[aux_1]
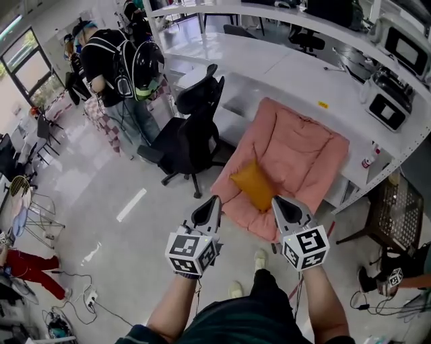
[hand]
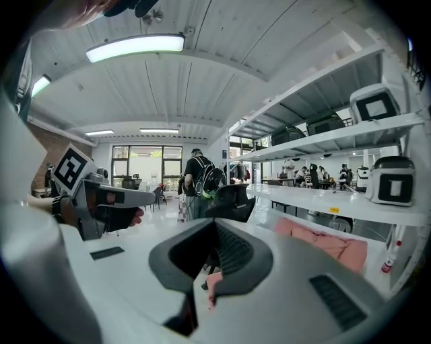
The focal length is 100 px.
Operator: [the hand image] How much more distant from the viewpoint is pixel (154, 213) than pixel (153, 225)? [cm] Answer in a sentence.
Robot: From the camera, pixel (154, 213) is more distant than pixel (153, 225) by 70 centimetres.
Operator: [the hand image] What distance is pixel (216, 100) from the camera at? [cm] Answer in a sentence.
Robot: The z-distance from the camera to pixel (216, 100) is 212 centimetres.
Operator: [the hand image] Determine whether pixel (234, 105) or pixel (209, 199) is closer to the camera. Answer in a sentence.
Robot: Between pixel (234, 105) and pixel (209, 199), the one more in the foreground is pixel (209, 199).
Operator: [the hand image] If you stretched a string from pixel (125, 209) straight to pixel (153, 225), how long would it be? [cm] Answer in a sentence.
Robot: In the real scene, pixel (125, 209) and pixel (153, 225) are separated by 257 centimetres, point to point.
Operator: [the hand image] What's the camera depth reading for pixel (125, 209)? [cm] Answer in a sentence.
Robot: The distance between the camera and pixel (125, 209) comes out to 14 centimetres.
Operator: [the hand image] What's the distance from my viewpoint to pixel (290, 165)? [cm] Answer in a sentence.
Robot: From the lens, pixel (290, 165) is about 323 centimetres away.
